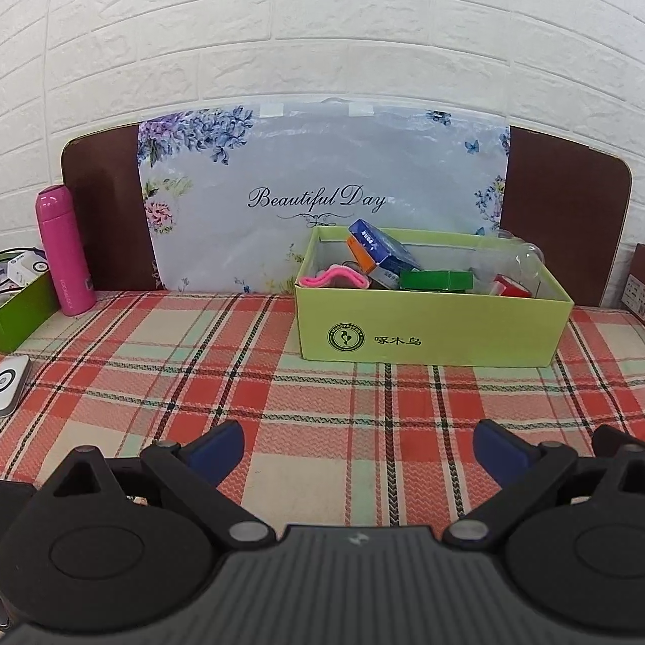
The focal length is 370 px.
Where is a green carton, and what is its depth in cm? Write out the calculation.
Location: (437, 281)
Edge pixels: (398, 280), (473, 282)
Size in the image = sqrt((473 - 398)^2 + (282 - 280)^2) = 75 px
Actual size ≈ 8.2 cm
Distance from the camera = focal length * actual size / size in the image = 370 * 8.2 / 75 = 40.5 cm
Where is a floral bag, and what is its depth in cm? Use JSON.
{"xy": [313, 203], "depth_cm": 44.2}
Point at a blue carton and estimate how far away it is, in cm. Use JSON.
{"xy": [381, 246], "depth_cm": 37.3}
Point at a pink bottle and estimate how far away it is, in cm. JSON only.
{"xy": [65, 251], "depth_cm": 40.4}
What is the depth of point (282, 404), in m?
0.329
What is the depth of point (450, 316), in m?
0.341
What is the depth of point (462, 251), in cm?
46.3
